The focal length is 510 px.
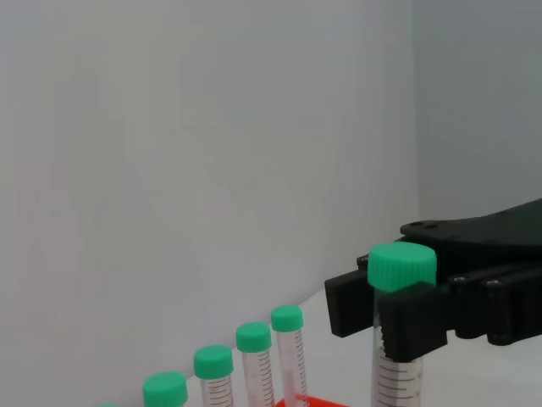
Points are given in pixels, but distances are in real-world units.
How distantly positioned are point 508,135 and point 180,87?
686 mm

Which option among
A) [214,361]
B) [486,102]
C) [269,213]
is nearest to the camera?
[214,361]

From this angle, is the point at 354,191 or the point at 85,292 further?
the point at 354,191

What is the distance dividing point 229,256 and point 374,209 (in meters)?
0.386

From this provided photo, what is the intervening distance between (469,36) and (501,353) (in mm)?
685

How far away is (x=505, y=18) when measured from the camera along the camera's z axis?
93.6 centimetres

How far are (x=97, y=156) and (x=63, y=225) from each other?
6.8 cm

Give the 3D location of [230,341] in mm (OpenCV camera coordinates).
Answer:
(-39, 153, 585)

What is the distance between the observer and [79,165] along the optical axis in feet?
1.444

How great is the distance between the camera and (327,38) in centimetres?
76.2

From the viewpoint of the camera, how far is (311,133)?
72.9 cm

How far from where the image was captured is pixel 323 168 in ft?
2.494

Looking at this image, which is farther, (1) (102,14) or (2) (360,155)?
(2) (360,155)

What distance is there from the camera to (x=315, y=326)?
59.4 centimetres

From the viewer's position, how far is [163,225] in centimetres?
51.4

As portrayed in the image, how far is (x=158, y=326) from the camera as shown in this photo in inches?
20.10

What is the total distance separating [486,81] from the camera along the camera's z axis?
0.968 m

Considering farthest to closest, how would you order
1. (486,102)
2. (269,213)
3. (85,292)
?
1. (486,102)
2. (269,213)
3. (85,292)

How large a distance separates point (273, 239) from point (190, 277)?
0.486ft

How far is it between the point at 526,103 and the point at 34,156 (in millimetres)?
849

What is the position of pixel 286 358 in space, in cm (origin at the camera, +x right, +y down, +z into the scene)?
(1.4, 10.3, 35.0)

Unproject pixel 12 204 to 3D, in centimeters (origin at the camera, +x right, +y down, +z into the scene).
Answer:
(-19.3, -0.1, 39.7)
